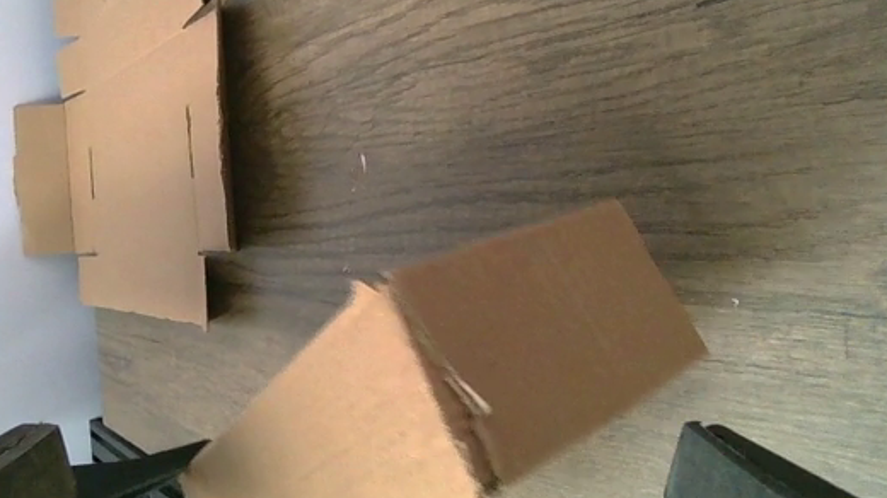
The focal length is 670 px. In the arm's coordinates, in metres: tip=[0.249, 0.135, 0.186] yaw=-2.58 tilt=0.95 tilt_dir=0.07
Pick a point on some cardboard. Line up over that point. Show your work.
Cardboard: pixel (456, 376)
Going straight down, the gripper lands at: (811, 316)
Error right in the image ≈ -0.019 m
Error up in the image ≈ 0.001 m
Image right, in the arm's axes = (cos(yaw), sin(yaw)) = (cos(-2.58), sin(-2.58)) = (-0.846, -0.533)
Image up, in the arm's axes = (-sin(yaw), cos(yaw)) = (0.533, -0.846)
Move = error right × image right + error up × image up = -0.019 × (-0.846, -0.533) + 0.001 × (0.533, -0.846) = (0.017, 0.009) m
New position = tip + move = (0.249, 0.135) + (0.017, 0.009) = (0.266, 0.144) m
Length of the move = √(0.017² + 0.009²) = 0.019 m
Lined up to begin with (within 0.02 m)? 0.019 < 0.02, so yes
